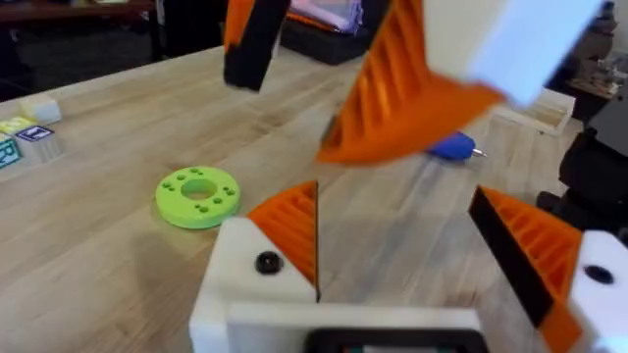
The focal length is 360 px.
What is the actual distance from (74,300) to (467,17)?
1.101 ft

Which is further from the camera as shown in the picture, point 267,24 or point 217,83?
point 217,83

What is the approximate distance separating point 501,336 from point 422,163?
10.76 inches

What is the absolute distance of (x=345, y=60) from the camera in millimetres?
836

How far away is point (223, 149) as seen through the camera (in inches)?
19.32

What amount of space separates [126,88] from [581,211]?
0.66m

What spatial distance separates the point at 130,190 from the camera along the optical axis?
0.40 metres

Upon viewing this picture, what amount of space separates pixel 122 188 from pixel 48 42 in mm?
2998

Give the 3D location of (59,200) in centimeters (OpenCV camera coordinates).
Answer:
(-26.4, 2.1, 37.4)

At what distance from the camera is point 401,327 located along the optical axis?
9.9 centimetres

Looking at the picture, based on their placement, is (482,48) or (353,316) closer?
(482,48)

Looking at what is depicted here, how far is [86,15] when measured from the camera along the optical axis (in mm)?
1293

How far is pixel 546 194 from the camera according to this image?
493 mm

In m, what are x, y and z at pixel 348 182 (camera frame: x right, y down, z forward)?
(0.049, 0.004, 0.470)

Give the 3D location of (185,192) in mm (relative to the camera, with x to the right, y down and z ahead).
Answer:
(-139, 14, 395)

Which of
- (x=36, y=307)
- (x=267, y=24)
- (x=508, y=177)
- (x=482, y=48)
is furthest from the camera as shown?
(x=508, y=177)

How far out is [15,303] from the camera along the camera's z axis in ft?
0.92

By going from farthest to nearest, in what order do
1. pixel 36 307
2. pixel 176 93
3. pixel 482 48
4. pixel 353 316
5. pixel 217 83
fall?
pixel 217 83, pixel 176 93, pixel 36 307, pixel 353 316, pixel 482 48

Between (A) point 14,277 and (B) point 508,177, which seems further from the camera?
(B) point 508,177

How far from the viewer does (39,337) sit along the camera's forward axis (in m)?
0.26

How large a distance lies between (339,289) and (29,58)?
2.93m

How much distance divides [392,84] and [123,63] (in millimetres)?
2891

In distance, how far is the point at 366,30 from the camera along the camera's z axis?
0.84m
